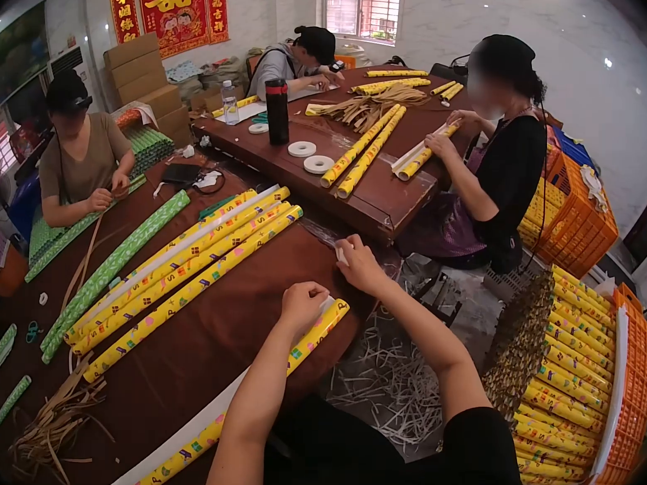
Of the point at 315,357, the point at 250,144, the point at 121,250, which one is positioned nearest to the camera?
the point at 315,357

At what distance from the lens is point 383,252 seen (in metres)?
0.594

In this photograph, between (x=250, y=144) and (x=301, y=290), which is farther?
(x=250, y=144)

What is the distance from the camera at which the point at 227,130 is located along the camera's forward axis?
0.853m

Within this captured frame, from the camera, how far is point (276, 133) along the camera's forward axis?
72.4 cm

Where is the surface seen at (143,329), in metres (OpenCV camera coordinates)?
(-0.377, 0.184, 0.419)

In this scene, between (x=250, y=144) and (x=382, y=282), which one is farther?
(x=250, y=144)

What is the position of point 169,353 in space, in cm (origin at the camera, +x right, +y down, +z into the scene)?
(-29.9, 21.9, 39.8)

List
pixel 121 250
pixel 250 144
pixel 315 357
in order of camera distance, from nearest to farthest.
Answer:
pixel 315 357
pixel 121 250
pixel 250 144

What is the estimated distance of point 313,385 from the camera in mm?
443

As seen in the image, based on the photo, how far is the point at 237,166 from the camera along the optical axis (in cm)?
80.6

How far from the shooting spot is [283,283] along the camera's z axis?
529 millimetres

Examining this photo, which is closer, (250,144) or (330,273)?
(330,273)

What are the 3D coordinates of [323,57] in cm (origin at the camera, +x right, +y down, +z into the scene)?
(0.3, -88.7, 99.8)

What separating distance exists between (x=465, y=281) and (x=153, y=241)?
1.049 m

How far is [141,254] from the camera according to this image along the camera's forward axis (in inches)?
22.15

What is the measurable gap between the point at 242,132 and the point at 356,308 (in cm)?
72.6

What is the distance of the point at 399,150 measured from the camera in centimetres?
78.3

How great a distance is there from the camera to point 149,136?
1.274 m

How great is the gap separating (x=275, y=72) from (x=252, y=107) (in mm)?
236

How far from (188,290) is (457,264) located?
87.3 cm

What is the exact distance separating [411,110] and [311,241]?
0.886 metres

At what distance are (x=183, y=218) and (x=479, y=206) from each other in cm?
80.4
